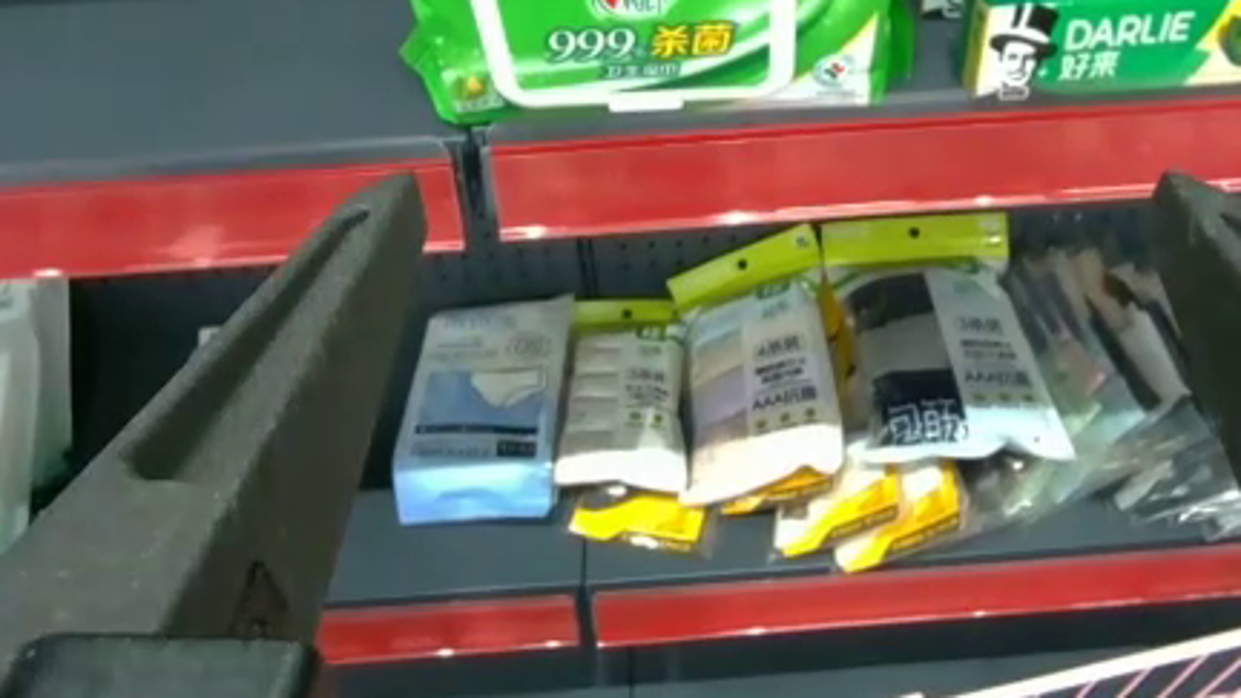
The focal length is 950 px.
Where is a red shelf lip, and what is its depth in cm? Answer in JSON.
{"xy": [1021, 156], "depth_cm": 40.2}
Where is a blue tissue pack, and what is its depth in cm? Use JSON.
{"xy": [472, 452], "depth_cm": 71.7}
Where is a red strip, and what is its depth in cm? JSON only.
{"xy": [185, 222], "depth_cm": 38.3}
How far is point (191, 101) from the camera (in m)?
0.408
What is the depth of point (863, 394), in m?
0.724
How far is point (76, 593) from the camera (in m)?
0.069
